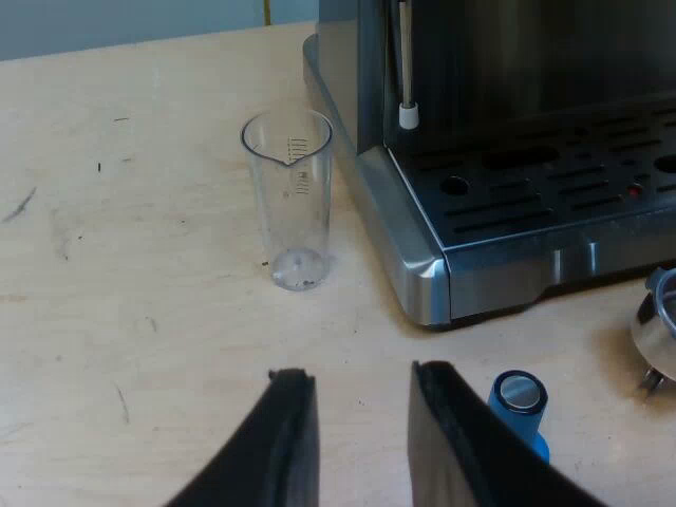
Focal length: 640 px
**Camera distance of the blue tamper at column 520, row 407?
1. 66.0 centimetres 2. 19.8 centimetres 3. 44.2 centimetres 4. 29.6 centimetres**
4

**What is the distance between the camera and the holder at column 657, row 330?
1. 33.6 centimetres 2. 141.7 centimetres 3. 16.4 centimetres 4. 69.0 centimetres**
1

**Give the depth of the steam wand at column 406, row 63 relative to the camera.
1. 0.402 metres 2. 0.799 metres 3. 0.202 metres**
1

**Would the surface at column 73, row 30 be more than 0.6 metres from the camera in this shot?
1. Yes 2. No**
1

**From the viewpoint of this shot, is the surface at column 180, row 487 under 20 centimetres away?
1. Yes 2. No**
1

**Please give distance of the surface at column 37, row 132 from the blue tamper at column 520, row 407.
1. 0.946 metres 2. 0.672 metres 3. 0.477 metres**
3

